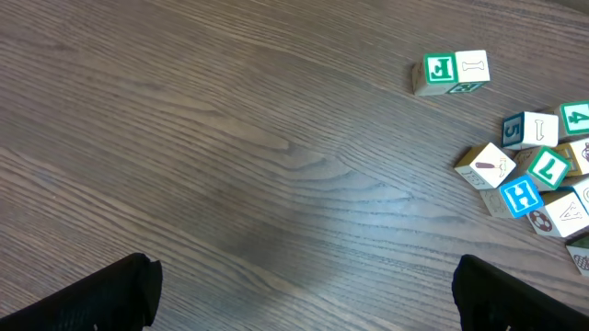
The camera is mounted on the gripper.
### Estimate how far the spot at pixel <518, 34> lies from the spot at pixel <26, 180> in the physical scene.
That's roughly 534 mm.

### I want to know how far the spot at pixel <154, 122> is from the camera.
The depth is 307 mm.

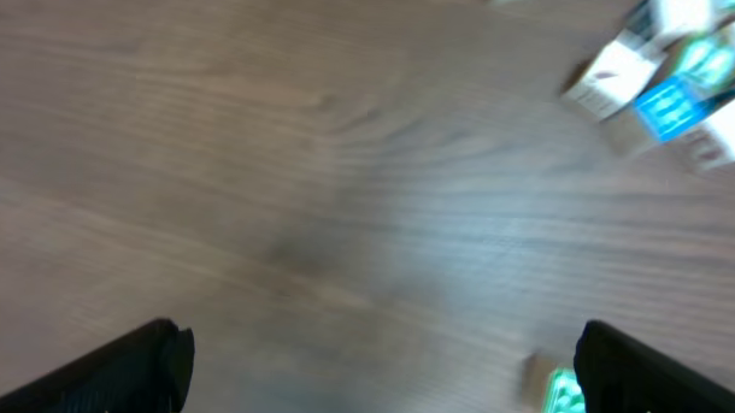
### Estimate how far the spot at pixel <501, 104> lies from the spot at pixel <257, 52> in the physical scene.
That's roughly 176 mm.

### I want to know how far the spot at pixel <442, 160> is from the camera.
The depth is 262 mm.

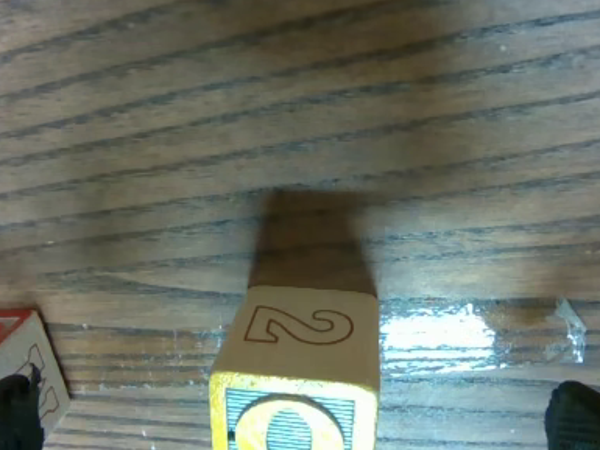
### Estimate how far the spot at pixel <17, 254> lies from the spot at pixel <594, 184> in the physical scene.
That's roughly 127 mm.

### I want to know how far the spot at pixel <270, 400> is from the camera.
The depth is 89 mm.

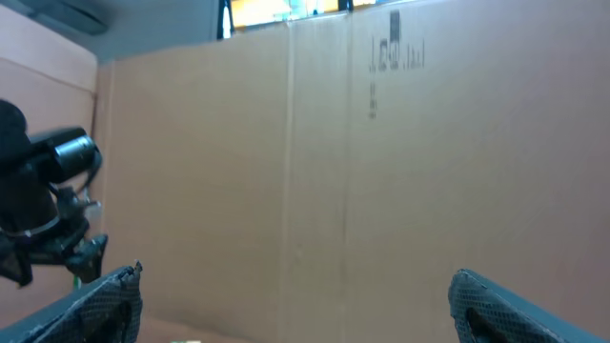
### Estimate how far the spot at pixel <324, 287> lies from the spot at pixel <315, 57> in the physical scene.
That's roughly 498 mm.

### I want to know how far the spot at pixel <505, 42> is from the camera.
The depth is 547 mm.

